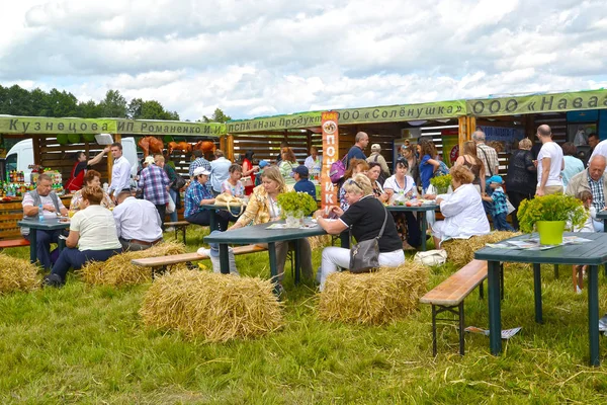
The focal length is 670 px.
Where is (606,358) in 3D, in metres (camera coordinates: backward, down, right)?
(-4.17, 0.98, 1.89)

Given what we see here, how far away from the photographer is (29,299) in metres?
6.52

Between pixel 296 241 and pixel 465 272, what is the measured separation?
2070 millimetres

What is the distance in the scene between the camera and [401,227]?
9.01 meters

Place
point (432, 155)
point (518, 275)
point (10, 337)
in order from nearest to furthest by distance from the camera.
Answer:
point (10, 337) < point (518, 275) < point (432, 155)

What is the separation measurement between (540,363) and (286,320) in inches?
78.4

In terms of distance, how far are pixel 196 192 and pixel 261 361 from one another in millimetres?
6086

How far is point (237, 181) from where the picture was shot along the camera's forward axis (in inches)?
405

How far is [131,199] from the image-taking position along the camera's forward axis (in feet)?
25.2

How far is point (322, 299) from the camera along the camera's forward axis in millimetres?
5418

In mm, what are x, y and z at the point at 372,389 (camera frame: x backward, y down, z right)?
(-3869, 1081, 401)

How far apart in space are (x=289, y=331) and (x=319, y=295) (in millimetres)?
820

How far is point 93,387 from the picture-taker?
4.08m

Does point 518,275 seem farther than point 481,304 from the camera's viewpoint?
Yes

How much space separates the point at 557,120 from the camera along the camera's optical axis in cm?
1448

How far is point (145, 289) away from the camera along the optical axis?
6.73 metres

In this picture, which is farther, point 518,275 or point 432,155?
point 432,155

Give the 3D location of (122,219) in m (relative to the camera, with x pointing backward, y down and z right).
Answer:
(-7.64, 0.19, -2.07)

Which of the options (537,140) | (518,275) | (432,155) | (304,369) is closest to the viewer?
(304,369)

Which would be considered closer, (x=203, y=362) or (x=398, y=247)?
(x=203, y=362)

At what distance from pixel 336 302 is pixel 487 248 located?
133 cm

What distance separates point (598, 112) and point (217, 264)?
10.1 m

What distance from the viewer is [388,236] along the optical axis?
227 inches
